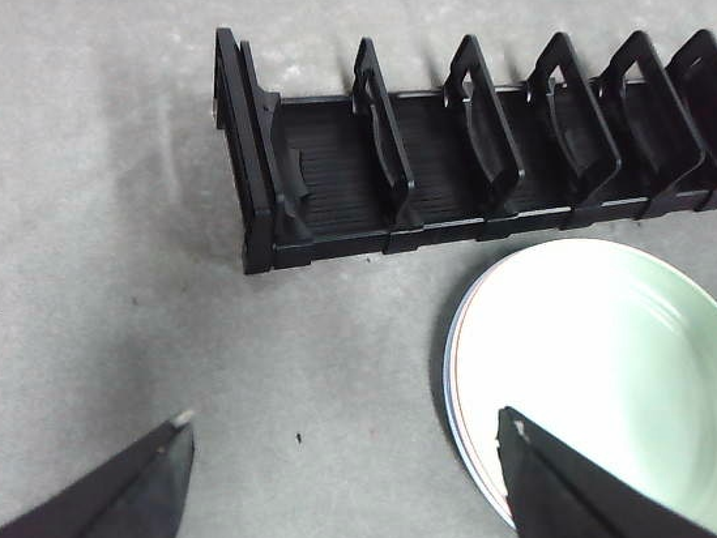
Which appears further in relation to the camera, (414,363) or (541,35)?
(541,35)

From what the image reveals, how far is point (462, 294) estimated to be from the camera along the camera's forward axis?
39.6 centimetres

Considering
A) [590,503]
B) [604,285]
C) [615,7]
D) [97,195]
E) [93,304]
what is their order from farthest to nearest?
[615,7] → [604,285] → [97,195] → [93,304] → [590,503]

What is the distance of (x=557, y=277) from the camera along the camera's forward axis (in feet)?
1.343

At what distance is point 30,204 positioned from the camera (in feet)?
1.151

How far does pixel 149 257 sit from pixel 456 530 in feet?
0.785

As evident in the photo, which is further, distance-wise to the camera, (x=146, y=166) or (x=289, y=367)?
(x=146, y=166)

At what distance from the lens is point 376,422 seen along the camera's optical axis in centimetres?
34.8

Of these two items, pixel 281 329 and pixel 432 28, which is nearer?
pixel 281 329

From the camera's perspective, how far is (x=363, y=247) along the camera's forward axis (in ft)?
1.251

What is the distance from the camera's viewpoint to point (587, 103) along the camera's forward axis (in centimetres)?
38.9

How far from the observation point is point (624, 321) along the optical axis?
1.358ft

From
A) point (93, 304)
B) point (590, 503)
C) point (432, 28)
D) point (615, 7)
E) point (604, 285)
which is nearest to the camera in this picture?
point (590, 503)

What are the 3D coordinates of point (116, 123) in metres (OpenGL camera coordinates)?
(-0.156, 0.094, -0.385)

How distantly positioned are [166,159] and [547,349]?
0.277 meters

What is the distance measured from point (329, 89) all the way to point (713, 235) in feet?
1.028

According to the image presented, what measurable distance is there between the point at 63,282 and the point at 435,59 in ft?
1.033

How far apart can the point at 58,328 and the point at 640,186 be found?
39.8 cm

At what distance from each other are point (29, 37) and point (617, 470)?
467 mm

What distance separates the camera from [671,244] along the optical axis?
452 millimetres

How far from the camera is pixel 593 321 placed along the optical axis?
409 mm

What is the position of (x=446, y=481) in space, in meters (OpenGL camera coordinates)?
(0.051, -0.124, -0.344)

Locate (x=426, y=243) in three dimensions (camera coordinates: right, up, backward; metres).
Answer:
(0.045, 0.017, -0.399)
